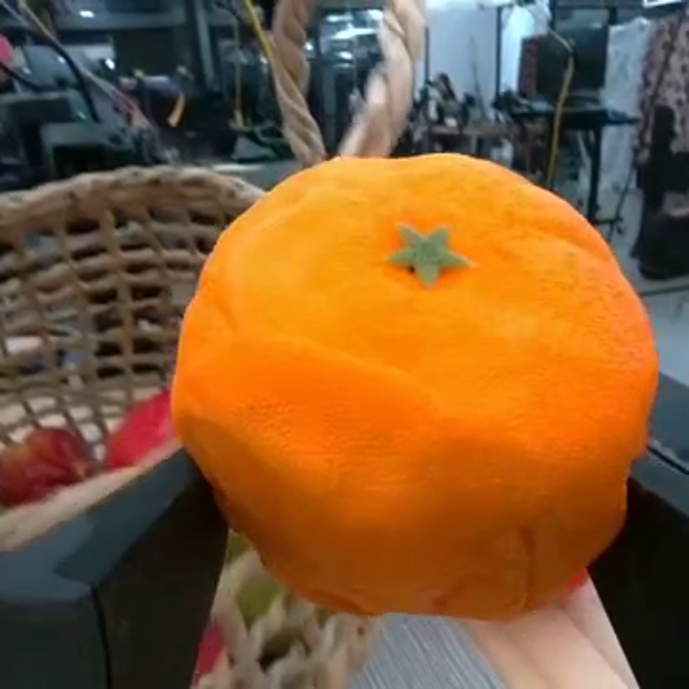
- How much is the width of the round orange toy fruit @ [420, 383], in inches? Just the number.
= 2.6
- Range to the round orange toy fruit @ [420, 383], in inches? Just the number.
= 3.0
